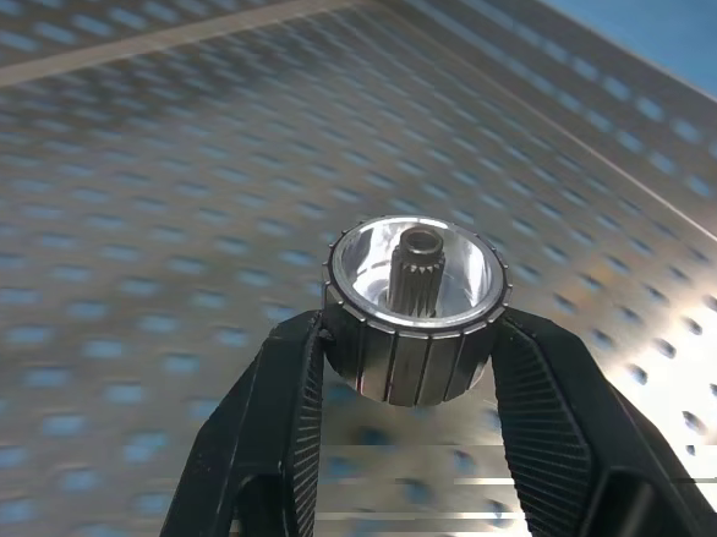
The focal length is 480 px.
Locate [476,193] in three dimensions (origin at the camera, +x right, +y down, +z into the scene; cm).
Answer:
(4.8, -3.1, 20.1)

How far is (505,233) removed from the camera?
190mm

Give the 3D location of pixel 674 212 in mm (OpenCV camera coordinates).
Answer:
(136, -24, 210)

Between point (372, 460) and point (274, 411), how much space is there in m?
0.067

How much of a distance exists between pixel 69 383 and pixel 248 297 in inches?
2.19

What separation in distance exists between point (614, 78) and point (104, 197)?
22.0cm

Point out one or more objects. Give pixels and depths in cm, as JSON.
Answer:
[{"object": "toothed hub", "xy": [414, 310], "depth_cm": 9.1}]

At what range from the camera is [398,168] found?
204 mm

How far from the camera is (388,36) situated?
0.264 metres

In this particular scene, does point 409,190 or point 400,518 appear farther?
point 409,190

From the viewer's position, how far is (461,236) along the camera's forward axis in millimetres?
100

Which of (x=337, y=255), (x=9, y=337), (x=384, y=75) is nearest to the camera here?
(x=337, y=255)

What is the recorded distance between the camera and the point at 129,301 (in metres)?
0.150

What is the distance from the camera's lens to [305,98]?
22.5 cm

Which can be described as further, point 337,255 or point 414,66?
point 414,66

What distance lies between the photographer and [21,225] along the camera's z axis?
0.531ft

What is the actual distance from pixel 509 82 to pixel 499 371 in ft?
0.652

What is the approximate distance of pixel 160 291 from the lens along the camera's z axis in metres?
0.153
